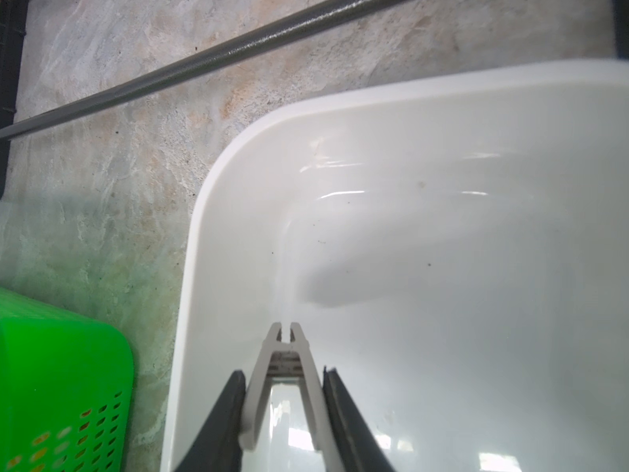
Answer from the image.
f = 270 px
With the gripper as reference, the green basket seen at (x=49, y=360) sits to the left.
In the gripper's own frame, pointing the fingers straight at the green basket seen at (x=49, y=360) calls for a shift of 0.13 m left and 0.03 m down.
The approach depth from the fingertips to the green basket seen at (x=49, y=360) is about 0.04 m.
